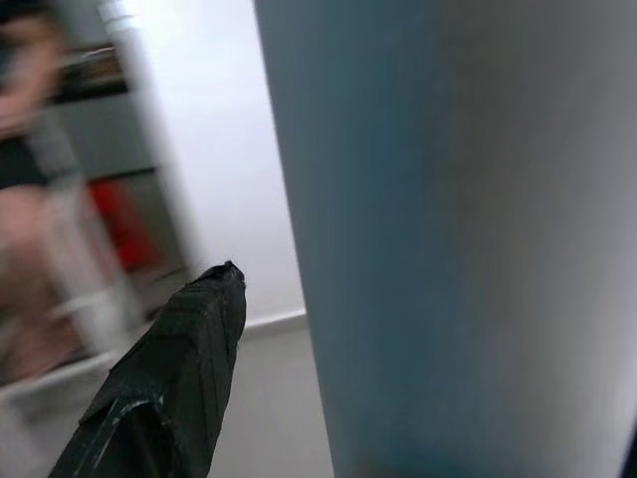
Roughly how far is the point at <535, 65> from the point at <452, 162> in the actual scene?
About 14 millimeters.
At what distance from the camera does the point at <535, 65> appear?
Its depth is about 43 millimeters.
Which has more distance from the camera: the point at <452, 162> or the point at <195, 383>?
My answer is the point at <195, 383>.
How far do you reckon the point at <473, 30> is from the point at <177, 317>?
~65 millimeters
